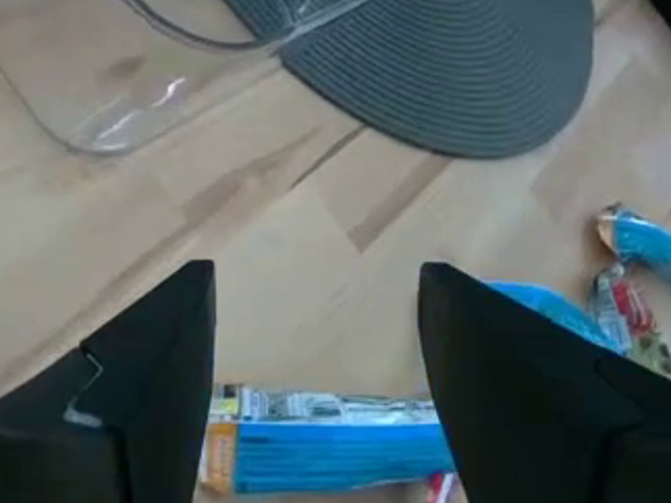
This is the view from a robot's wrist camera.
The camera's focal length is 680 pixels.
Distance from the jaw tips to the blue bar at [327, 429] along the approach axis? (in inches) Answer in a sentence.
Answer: Only counting the approach direction, the blue bar at [327, 429] is forward of the fingertip plane by 4.1in.
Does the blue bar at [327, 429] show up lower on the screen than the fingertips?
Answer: Yes.
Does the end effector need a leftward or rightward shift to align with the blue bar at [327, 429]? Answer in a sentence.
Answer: The blue bar at [327, 429] is positioned to the gripper's right.
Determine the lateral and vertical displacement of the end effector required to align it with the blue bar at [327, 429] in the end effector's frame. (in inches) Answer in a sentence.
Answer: It's 0.6in to the right and 4.7in down in the gripper's frame.
